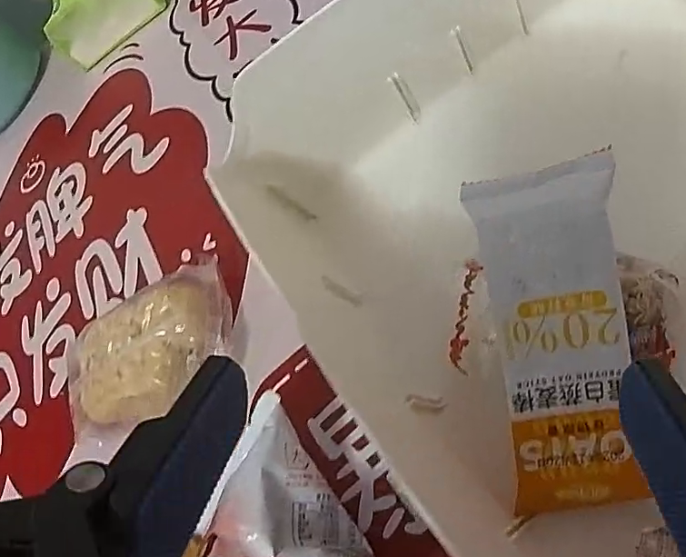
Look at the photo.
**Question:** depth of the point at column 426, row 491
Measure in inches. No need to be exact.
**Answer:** The camera is 5 inches from the point at column 426, row 491.

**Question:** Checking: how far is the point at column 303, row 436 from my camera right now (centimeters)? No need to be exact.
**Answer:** Somewhere near 24 centimeters.

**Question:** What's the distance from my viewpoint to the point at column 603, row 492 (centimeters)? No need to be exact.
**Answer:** 16 centimeters, roughly.

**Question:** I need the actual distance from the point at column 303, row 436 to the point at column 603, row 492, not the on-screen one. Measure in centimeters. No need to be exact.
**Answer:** Around 13 centimeters, point to point.

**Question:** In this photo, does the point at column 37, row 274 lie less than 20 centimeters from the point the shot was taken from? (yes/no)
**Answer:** No

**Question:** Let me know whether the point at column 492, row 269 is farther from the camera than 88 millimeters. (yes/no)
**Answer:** Yes

